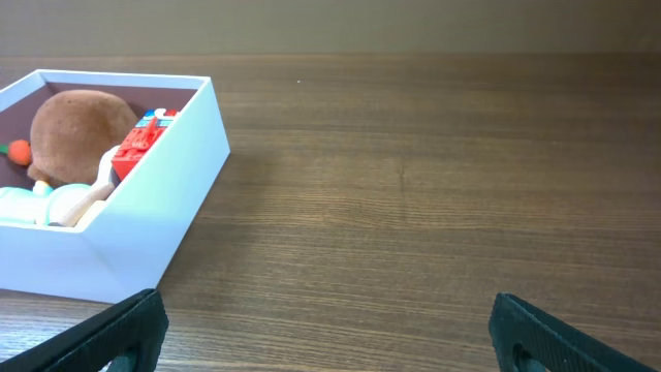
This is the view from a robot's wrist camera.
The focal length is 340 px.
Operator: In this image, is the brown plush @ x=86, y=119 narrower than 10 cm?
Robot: Yes
